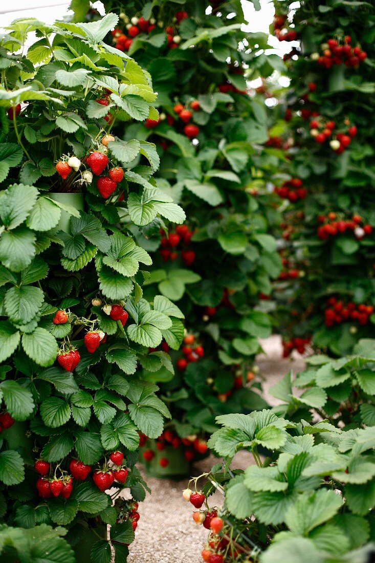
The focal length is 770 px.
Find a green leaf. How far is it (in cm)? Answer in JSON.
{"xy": [312, 511], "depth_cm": 109.8}
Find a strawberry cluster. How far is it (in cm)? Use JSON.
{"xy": [79, 475], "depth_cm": 133.5}
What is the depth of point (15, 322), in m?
1.247
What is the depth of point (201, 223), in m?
1.962
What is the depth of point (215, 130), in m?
1.999
